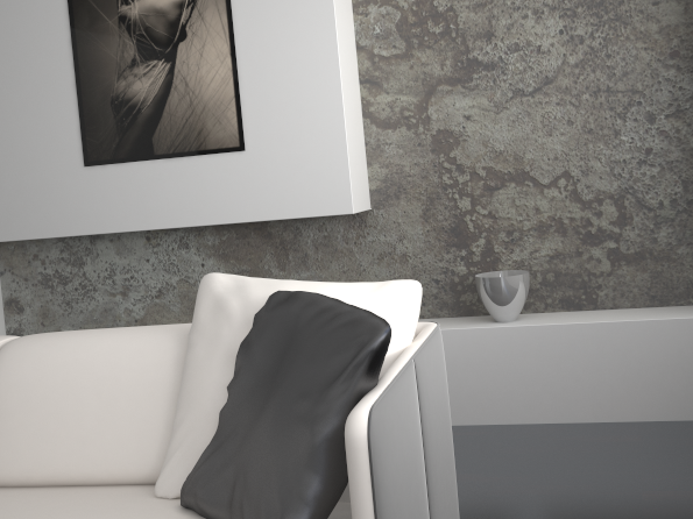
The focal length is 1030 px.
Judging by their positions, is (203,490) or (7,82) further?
(7,82)

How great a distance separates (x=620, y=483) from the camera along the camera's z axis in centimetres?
324

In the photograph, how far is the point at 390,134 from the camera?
4.33 metres

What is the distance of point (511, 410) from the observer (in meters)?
4.04

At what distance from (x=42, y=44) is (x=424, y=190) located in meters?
1.78

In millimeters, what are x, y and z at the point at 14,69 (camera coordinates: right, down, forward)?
(-1457, -837, 4467)

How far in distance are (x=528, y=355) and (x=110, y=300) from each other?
1.97m

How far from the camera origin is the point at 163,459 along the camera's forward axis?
2400 millimetres

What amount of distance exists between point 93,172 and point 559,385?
2142 millimetres

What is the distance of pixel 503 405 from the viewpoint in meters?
4.05

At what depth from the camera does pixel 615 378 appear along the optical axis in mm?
3922

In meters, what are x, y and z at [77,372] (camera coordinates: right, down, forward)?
(-0.65, 0.27, 2.50)

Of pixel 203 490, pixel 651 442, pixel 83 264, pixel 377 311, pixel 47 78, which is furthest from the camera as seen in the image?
pixel 83 264

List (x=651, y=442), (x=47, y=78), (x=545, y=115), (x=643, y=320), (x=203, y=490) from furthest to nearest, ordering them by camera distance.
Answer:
(x=47, y=78) → (x=545, y=115) → (x=643, y=320) → (x=651, y=442) → (x=203, y=490)

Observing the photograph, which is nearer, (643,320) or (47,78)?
(643,320)

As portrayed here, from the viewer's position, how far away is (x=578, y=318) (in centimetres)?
404

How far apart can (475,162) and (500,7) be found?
0.64 m

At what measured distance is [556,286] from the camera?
166 inches

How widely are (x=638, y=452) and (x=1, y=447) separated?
6.93 feet

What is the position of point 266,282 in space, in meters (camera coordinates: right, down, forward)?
(-0.19, 0.05, 2.40)

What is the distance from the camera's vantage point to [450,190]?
4.29m

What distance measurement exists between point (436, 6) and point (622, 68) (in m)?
0.80

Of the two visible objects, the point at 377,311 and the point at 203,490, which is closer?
the point at 203,490
